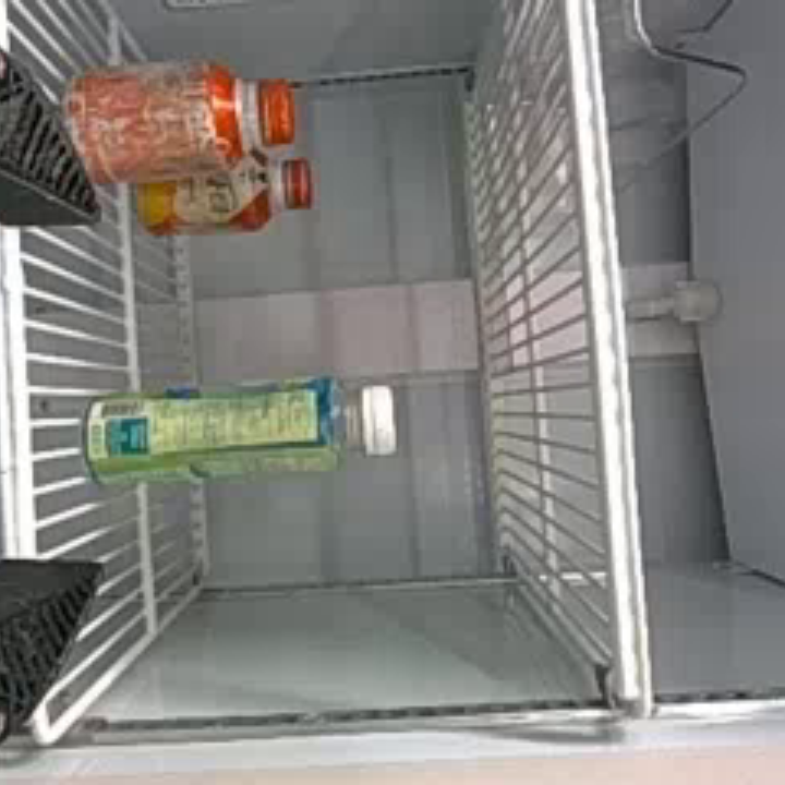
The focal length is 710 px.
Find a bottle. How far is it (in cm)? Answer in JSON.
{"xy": [168, 122], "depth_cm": 40.5}
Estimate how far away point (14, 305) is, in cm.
33.8
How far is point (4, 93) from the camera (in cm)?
14.2
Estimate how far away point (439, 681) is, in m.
0.407
